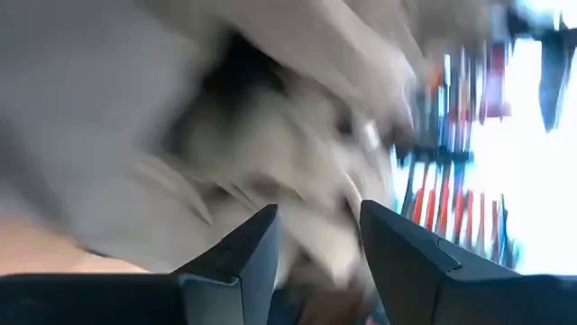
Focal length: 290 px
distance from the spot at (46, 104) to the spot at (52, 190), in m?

0.042

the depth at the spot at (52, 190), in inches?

5.6

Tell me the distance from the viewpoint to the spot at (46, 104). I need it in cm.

13.7

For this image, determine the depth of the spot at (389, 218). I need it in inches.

3.5

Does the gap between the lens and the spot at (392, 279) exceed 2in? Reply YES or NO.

YES

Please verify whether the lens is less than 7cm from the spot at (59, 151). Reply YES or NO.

NO

